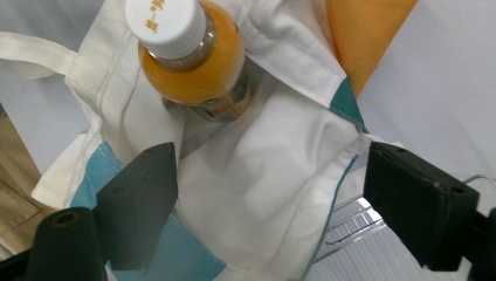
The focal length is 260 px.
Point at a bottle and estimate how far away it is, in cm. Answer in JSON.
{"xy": [185, 31], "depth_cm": 9.9}
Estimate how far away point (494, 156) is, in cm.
24.4
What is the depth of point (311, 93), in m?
0.180
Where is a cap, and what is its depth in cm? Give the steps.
Location: (166, 21)
Opposite edges: (131, 29), (205, 29)
Size in pixels = 205 - 131 = 74 px
Real size ≈ 2.9 cm
Depth = focal length · real size / size in pixels = 260 · 2.9 / 74 = 10.2 cm
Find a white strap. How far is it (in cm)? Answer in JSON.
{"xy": [35, 57], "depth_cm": 18.8}
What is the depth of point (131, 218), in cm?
6.5
